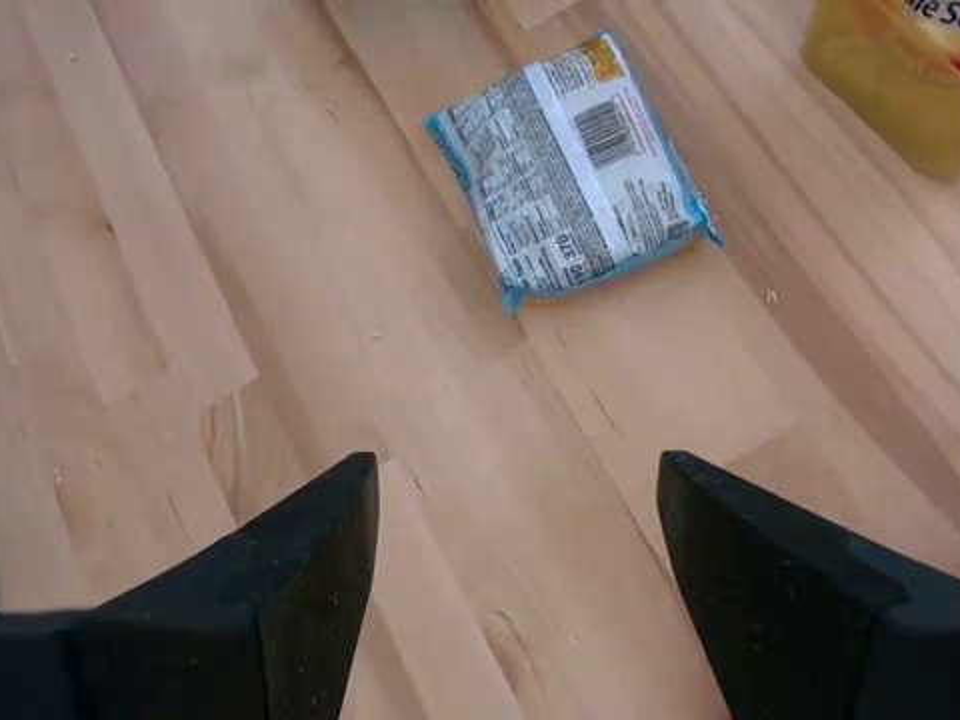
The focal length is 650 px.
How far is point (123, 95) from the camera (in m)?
0.421
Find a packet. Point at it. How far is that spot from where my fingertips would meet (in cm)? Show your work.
Where the fingertips would meet: pixel (526, 475), depth ≈ 10.9 cm
Packet: pixel (587, 203), depth ≈ 31.5 cm
Ahead = object depth − fingertip depth = 31.5 − 10.9 = 20.6 cm
Right of the fingertips ≈ 5.0 cm
Down from the fingertips ≈ -9.8 cm
Distance = √(ahead² + right² + down²) = √(20.6² + 5.0² + (-9.8)²) = 23.4 cm
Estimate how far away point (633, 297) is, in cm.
34.1
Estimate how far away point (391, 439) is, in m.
0.344
